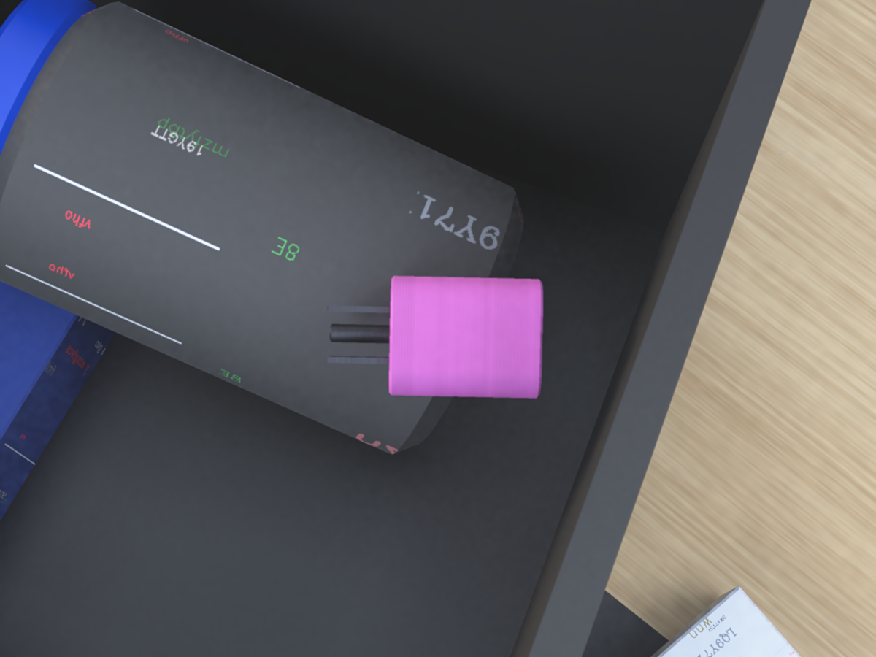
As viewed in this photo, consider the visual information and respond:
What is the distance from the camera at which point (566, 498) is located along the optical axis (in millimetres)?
441

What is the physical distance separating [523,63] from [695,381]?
12.9 centimetres

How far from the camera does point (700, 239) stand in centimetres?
28.9

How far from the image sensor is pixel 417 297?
32.6cm

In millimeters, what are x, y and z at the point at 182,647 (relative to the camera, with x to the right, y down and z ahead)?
(-81, 101, 428)

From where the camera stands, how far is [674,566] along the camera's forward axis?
43.7cm

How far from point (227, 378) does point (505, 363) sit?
98mm

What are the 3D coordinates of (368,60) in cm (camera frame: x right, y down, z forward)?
(-2.2, -8.6, 43.2)

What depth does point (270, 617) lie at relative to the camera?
0.431m

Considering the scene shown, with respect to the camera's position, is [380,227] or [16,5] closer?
[380,227]

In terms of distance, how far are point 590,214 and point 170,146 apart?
0.170m

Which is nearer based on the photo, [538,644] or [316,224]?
[538,644]

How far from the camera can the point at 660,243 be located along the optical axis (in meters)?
0.467

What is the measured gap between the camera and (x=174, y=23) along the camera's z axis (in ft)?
1.514

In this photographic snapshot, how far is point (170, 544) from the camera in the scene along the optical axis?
43.8 cm

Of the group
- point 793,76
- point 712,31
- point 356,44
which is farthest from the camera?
point 793,76

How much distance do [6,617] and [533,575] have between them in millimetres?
169
